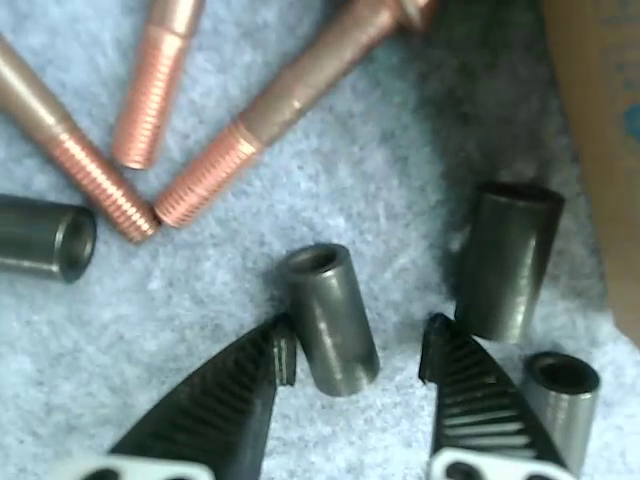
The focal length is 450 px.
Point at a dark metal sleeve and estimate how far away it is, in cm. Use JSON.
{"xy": [331, 318], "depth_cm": 10.0}
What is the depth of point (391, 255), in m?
0.11
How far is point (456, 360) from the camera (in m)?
0.10
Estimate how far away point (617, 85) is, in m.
0.07
